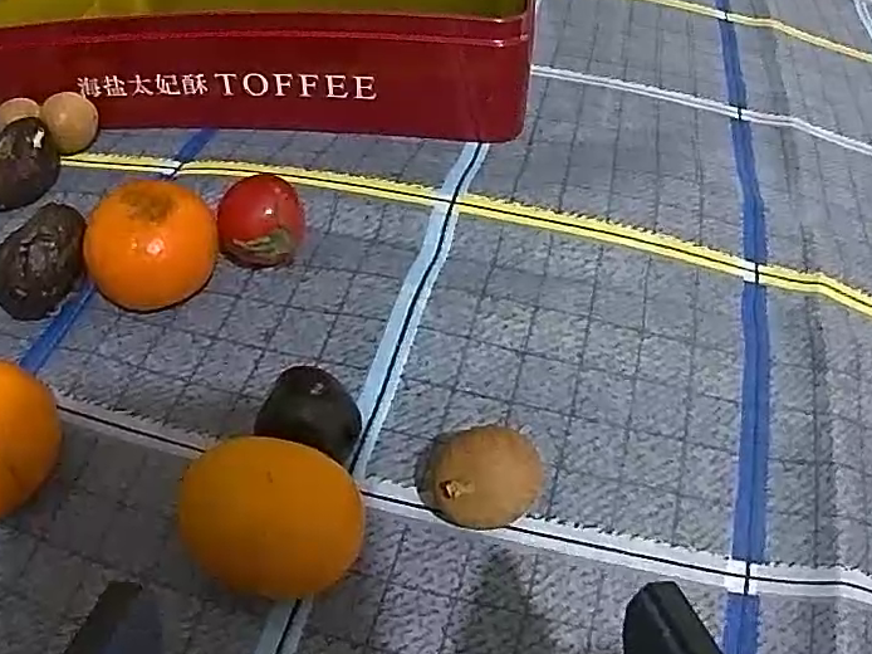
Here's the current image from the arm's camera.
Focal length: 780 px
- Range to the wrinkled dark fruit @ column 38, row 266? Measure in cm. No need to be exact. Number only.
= 21
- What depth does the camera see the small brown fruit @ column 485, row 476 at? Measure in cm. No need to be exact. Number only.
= 17
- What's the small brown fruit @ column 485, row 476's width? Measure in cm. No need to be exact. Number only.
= 3
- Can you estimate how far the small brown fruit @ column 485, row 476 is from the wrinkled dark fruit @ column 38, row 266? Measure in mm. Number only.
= 143
